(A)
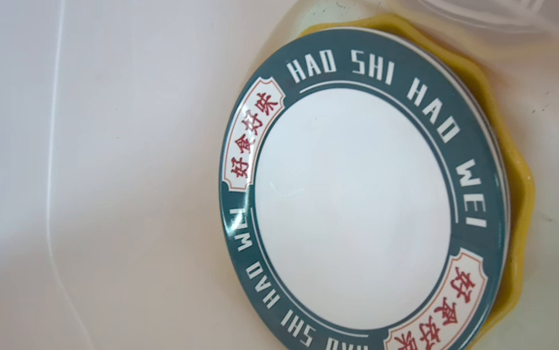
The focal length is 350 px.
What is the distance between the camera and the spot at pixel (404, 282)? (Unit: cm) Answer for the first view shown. 18.0 cm.
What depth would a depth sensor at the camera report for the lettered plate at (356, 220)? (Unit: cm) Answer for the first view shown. 20.1 cm.
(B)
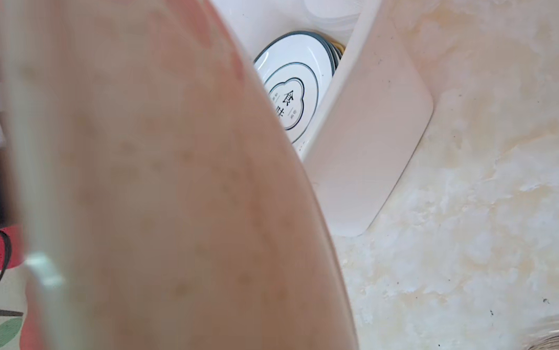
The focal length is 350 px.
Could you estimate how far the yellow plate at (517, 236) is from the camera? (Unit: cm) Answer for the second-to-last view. 14.0 cm.
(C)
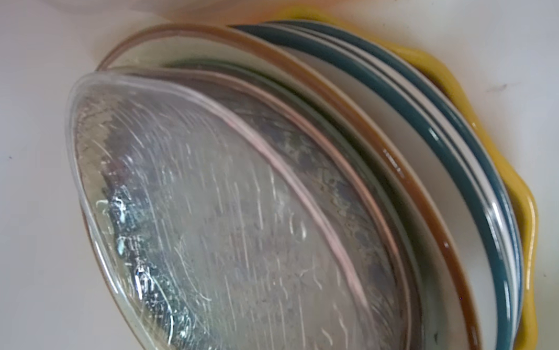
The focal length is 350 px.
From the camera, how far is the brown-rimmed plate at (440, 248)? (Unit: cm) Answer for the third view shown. 8.0 cm.
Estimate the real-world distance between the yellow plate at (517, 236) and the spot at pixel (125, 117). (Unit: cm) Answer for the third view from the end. 21.4 cm.
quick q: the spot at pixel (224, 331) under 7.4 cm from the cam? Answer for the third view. No.
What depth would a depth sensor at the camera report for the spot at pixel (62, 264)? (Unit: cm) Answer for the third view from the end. 22.1 cm.
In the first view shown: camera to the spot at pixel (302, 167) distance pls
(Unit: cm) 22.2 cm.
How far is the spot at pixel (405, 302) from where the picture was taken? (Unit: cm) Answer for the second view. 34.2 cm.
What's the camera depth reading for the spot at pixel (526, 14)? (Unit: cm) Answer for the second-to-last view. 33.1 cm.
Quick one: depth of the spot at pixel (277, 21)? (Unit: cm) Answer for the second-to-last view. 50.8 cm.
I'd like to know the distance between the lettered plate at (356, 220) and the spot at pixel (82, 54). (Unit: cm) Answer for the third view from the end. 15.9 cm.
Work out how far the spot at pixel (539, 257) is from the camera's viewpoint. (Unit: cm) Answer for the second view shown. 26.9 cm.
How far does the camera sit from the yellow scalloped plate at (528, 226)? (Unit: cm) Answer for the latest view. 10.0 cm.
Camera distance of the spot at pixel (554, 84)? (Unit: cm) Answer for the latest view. 10.6 cm.
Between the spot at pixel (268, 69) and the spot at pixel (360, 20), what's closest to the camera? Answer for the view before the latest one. The spot at pixel (360, 20).
